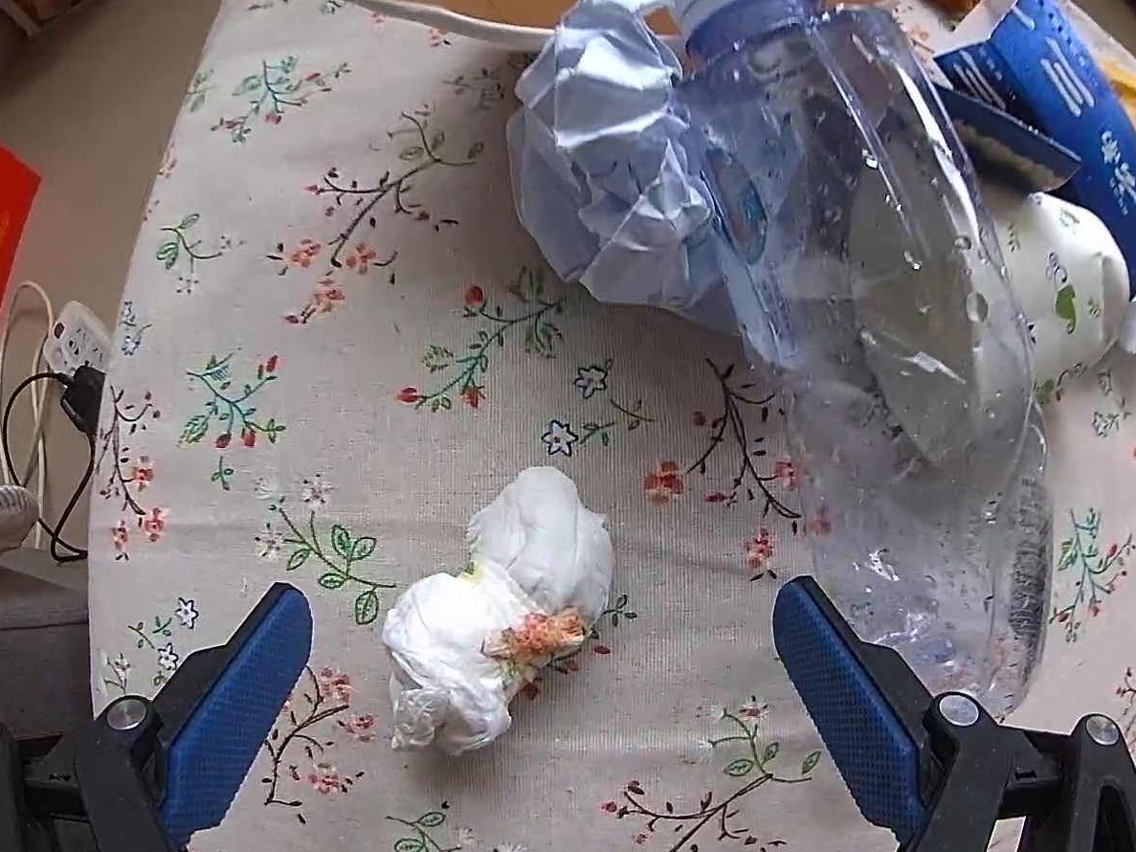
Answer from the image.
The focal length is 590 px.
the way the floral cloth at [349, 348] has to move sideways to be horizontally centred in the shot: right.
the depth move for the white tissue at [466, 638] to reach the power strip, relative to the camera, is farther
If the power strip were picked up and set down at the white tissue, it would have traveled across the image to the right.
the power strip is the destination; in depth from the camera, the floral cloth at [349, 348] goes farther
